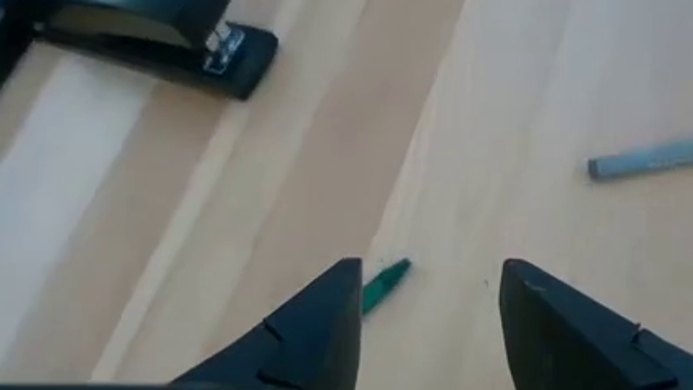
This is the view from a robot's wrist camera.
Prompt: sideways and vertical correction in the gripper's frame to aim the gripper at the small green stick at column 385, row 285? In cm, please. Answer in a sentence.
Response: Move the gripper 1.1 cm to the left and 4.6 cm down.

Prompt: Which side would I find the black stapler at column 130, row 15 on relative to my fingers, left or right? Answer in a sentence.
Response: To grasp the black stapler at column 130, row 15, the jaws have to slide left.

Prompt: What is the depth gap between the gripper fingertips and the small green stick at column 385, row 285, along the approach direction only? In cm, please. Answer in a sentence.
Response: The along-axis distance from the fingertips to the small green stick at column 385, row 285 works out to 8.1 cm.

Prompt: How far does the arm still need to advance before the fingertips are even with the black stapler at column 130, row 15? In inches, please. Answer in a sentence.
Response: The black stapler at column 130, row 15 lies ahead of the gripper tips, along the gripper axis, by 5.3 in.

